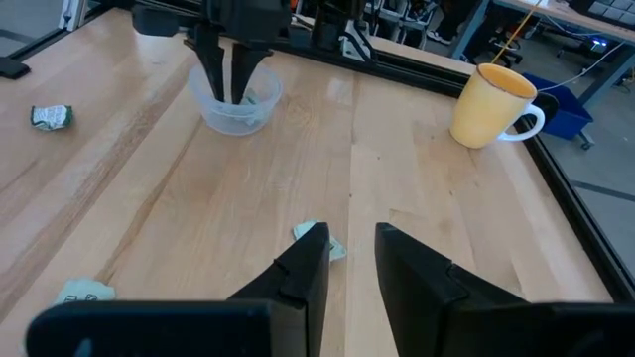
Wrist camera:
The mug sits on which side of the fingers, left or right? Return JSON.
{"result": "right"}
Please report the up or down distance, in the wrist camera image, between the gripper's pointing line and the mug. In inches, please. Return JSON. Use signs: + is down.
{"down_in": -0.6}
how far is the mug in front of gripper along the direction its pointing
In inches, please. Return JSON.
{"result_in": 12.8}
